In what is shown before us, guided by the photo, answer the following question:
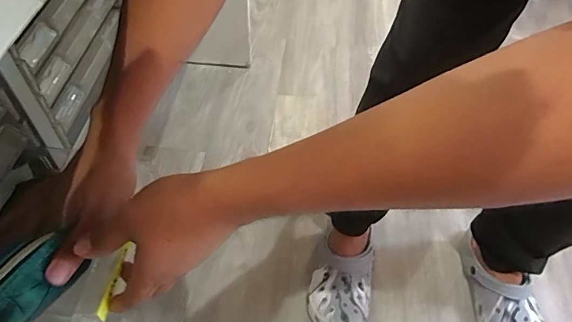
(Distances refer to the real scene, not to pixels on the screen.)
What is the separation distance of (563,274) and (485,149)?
2.754ft

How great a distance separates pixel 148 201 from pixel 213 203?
0.050m

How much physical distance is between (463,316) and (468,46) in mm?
507

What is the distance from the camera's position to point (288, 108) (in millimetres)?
1126

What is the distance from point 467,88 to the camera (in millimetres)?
201

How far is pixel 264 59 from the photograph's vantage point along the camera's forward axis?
1.229 metres

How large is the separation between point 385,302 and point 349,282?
0.345ft

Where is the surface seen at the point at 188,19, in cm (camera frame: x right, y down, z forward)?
(-8.2, -11.8, 34.3)

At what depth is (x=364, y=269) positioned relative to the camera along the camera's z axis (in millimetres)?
780

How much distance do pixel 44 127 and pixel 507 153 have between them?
0.444 metres

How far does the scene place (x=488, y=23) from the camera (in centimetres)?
52.2

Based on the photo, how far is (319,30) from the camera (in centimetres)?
134.5

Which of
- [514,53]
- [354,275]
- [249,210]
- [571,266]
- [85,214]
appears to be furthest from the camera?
[571,266]

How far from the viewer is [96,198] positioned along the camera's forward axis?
35.4cm

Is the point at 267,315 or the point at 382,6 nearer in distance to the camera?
the point at 267,315

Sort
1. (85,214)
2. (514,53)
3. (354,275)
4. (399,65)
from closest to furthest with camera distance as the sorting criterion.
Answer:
1. (514,53)
2. (85,214)
3. (399,65)
4. (354,275)

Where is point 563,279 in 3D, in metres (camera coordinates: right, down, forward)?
(0.538, 0.231, 0.848)

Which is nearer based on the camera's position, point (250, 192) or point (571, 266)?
point (250, 192)

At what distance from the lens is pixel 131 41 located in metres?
0.343

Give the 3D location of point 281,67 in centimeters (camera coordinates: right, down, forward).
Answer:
(-1.4, -27.6, 122.6)

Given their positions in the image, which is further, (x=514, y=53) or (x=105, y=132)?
(x=105, y=132)

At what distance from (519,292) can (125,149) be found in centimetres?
70.9

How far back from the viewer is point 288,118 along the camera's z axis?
3.648 ft
